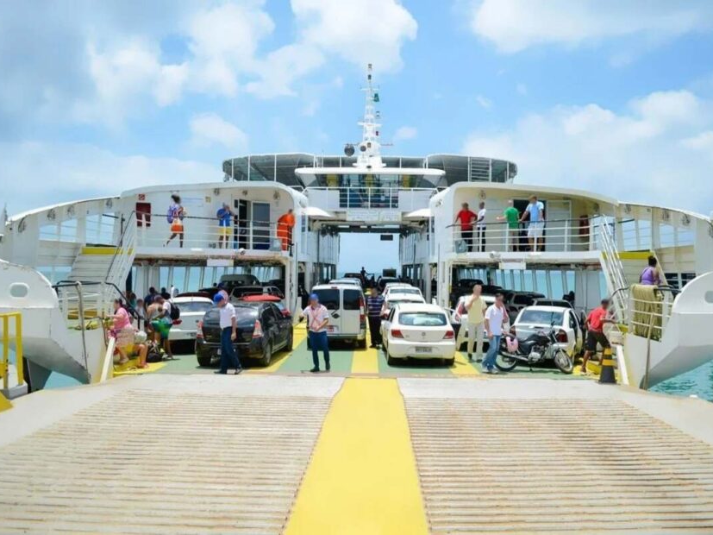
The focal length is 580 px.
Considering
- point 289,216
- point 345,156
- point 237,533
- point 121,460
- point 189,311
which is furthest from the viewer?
point 345,156

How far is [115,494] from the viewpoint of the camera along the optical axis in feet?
15.7

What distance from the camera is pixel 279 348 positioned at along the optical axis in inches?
572

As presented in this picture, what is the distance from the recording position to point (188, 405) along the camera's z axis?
777 cm

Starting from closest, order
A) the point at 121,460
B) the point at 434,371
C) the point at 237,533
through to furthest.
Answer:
1. the point at 237,533
2. the point at 121,460
3. the point at 434,371

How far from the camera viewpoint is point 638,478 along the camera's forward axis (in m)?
5.19

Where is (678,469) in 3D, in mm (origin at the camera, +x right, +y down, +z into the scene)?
(3002, 1882, 5412)

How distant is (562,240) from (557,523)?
19.5 metres

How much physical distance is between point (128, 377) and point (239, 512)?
6346 mm

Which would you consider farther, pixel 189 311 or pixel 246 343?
pixel 189 311

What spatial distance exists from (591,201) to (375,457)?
17915mm

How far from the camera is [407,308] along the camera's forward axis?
44.8 ft

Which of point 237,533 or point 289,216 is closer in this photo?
point 237,533

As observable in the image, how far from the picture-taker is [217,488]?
16.1 feet

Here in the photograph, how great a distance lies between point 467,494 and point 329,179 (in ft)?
83.6

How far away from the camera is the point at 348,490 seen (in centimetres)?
492

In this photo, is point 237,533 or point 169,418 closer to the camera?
point 237,533

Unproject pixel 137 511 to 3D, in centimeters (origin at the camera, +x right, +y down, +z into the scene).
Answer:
(-167, 186, 448)

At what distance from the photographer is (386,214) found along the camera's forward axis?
26.5 meters

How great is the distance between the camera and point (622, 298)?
500 inches

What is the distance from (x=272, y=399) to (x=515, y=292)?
14.2 meters

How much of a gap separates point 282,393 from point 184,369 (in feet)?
16.6

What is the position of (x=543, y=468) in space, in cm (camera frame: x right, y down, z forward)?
(174, 187, 542)
